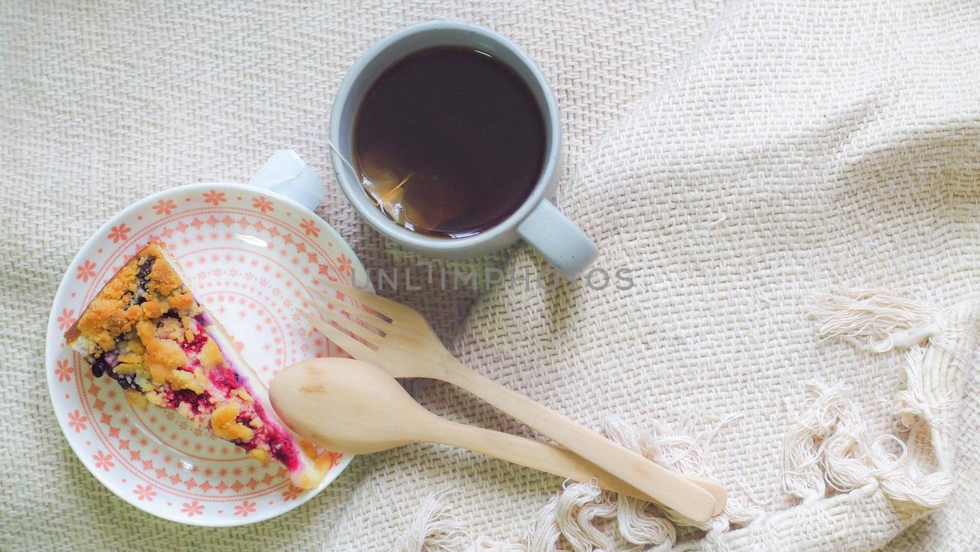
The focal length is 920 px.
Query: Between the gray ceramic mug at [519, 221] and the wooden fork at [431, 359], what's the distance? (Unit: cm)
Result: Close to 8 cm.
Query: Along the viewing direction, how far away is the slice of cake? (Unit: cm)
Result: The camera is 39 cm from the slice of cake.
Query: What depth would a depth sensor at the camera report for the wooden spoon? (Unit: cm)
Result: 38 cm.
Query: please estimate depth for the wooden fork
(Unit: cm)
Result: Somewhere near 39 cm.
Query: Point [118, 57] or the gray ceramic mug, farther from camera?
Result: Probably point [118, 57].
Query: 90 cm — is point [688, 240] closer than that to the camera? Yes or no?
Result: Yes
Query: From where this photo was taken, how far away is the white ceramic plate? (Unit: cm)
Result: About 41 cm from the camera.
